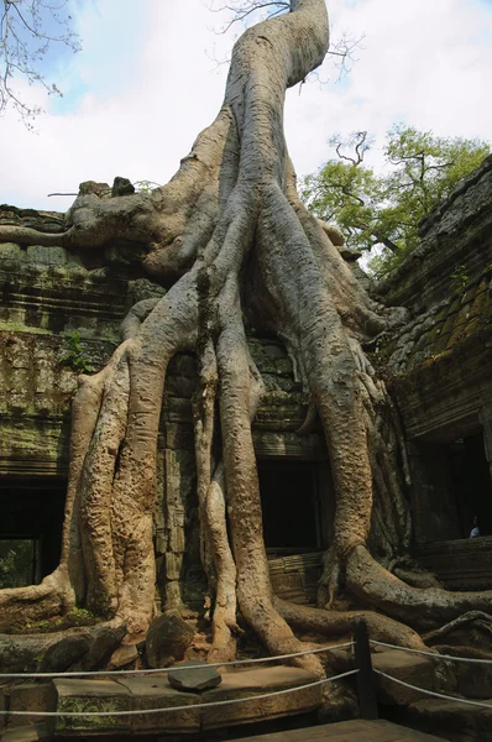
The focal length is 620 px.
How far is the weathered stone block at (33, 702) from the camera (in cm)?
282.4
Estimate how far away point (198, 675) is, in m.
2.691
